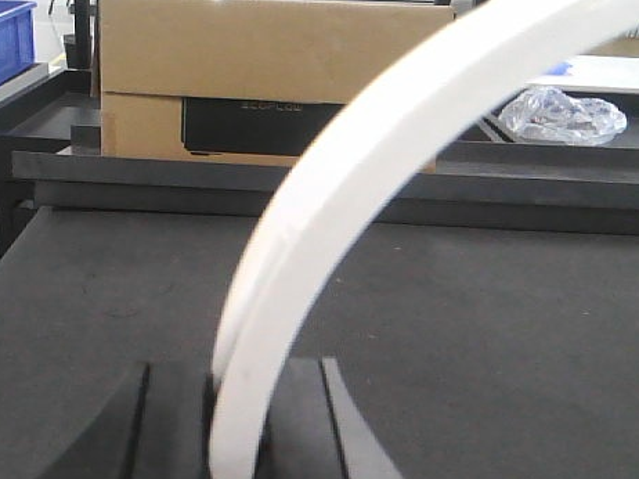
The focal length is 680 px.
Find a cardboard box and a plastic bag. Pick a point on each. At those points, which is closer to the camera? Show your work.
Cardboard box: pixel (213, 80), depth ~ 91.2 cm
Plastic bag: pixel (542, 115), depth ~ 166.0 cm
Compare the depths: 91.2 < 166.0
Closer: cardboard box
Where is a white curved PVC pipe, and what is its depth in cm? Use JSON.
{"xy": [417, 108], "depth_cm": 7.8}
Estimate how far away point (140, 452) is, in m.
0.08
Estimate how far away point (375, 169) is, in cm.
7.9
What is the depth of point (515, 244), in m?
0.91
